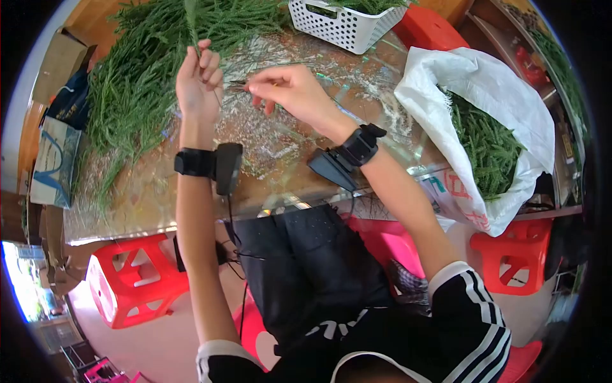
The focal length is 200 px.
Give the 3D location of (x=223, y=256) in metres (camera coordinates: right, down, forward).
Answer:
(-0.332, 0.301, 0.795)

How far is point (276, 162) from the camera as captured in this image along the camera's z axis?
296 mm

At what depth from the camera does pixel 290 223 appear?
39.8 cm

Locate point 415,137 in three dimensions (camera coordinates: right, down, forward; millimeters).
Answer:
(203, -88, 284)

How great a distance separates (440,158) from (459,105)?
0.276 metres

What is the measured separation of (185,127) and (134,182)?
253 millimetres

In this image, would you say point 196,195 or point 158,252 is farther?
point 158,252

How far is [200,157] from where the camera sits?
0.226 meters

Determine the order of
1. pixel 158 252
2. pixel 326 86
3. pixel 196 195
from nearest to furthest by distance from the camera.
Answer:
pixel 196 195 < pixel 326 86 < pixel 158 252

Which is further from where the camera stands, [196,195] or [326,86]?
[326,86]

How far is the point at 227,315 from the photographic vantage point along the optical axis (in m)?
0.207

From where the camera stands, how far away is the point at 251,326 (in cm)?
41.8

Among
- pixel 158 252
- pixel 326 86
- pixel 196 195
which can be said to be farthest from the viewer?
pixel 158 252

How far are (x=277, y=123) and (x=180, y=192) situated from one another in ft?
0.603

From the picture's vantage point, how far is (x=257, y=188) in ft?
0.972

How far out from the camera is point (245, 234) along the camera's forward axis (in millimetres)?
400

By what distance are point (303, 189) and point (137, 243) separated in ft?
3.159

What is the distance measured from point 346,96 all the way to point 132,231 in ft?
1.708

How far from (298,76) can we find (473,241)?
1.100 m

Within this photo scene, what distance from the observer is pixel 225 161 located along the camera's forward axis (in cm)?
24.2

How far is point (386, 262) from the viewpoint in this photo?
1.483ft

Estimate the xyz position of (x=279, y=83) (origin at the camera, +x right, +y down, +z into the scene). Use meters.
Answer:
(-0.023, -0.136, 0.225)
